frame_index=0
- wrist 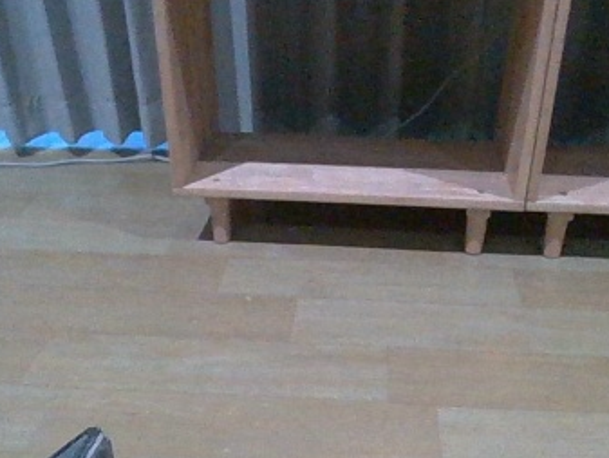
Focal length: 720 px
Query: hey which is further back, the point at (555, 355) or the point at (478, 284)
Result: the point at (478, 284)
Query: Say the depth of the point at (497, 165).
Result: about 141.7 centimeters
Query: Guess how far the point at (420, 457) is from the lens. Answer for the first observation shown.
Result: about 81.9 centimeters
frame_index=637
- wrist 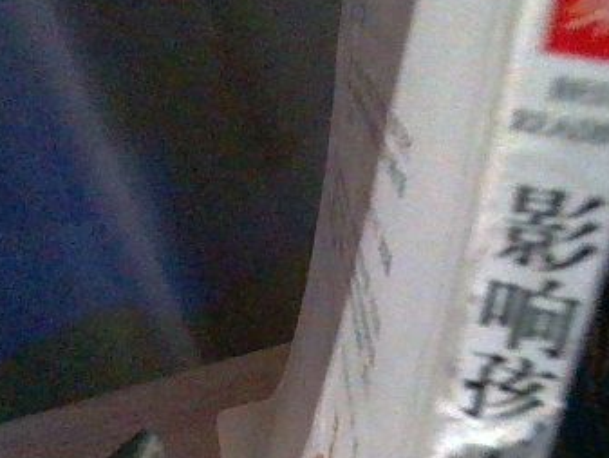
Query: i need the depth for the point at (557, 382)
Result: about 5.8 centimeters
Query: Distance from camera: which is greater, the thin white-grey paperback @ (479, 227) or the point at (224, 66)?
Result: the point at (224, 66)
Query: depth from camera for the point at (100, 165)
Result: about 37.0 centimeters
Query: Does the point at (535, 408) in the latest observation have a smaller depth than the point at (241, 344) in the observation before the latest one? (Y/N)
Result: Y
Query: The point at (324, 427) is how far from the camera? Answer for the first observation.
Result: about 86.5 centimeters
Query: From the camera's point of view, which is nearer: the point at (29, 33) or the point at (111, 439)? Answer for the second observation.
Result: the point at (111, 439)
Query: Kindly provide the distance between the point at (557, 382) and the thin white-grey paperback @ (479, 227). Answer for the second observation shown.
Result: about 1.5 centimeters
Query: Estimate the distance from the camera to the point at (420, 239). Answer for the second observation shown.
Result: about 7.1 centimeters
